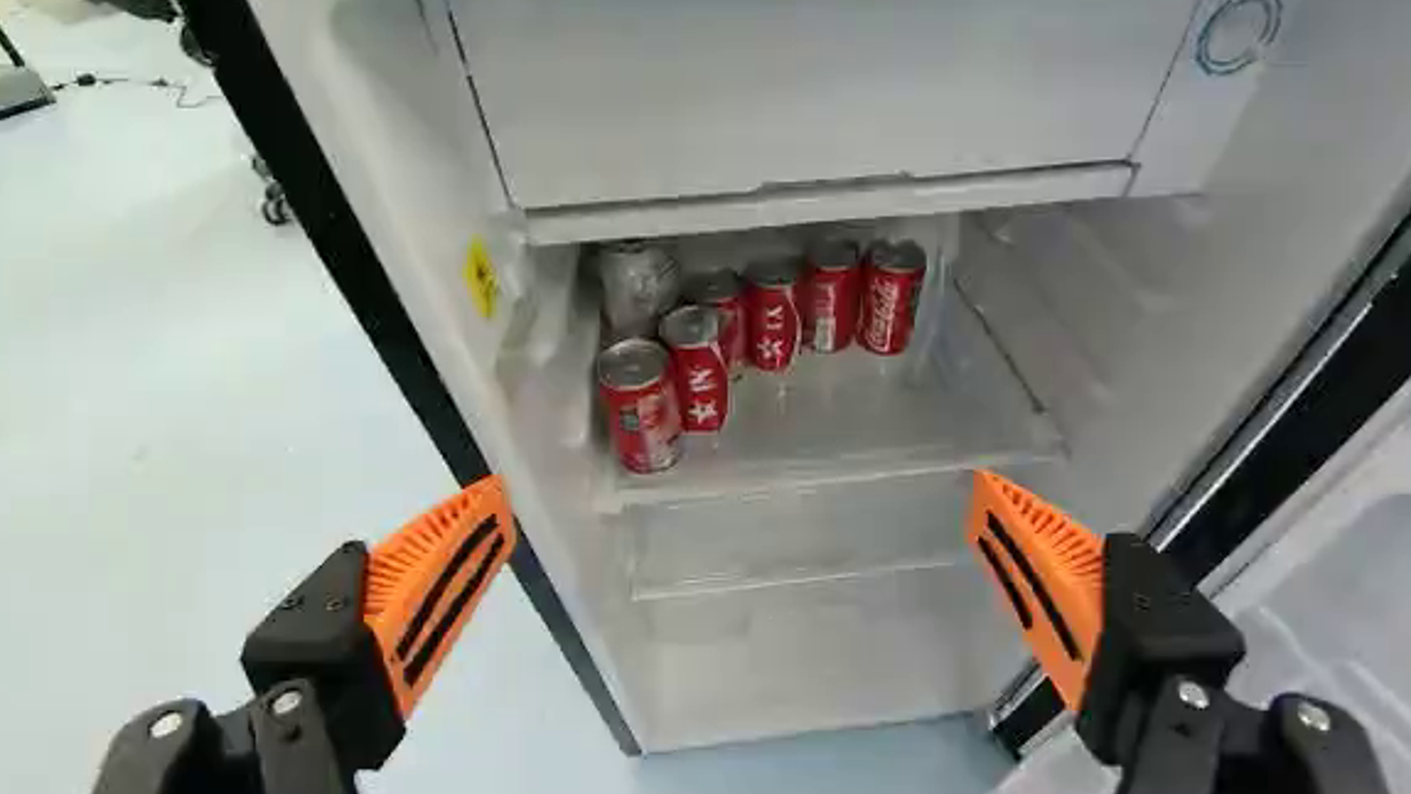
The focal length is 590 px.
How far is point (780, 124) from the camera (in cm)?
28.0
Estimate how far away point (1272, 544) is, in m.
0.284
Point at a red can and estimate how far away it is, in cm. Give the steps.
Pixel: (632, 367)
Endpoints: (628, 339), (652, 470)
Size in the image = sqrt((652 - 628)^2 + (470 - 339)^2) = 133 px
True size ≈ 10.7 cm
Distance = focal length * true size / size in the image = 590 * 10.7 / 133 = 47.5 cm
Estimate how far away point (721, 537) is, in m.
0.599
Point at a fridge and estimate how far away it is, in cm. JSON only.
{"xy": [1163, 77], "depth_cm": 28.6}
